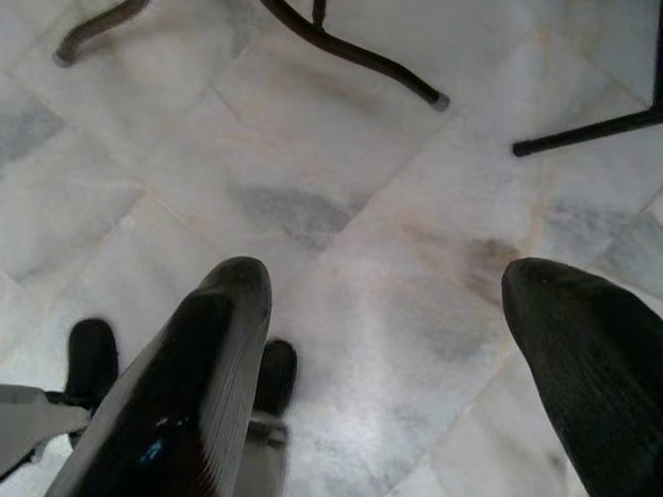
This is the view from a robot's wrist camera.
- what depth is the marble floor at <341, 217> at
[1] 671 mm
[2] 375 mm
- [1]
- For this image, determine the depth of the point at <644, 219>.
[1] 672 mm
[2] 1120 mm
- [1]
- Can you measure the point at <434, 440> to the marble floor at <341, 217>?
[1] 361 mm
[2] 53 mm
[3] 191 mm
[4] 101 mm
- [1]
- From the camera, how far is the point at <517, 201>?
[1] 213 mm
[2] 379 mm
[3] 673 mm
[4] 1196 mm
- [3]
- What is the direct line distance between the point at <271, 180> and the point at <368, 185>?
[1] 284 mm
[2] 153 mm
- [2]
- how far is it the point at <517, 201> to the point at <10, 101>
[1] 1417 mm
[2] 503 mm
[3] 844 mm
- [3]
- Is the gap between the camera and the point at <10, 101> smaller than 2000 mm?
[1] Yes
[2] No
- [1]
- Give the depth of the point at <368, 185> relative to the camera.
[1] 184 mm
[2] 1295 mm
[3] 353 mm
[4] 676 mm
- [4]
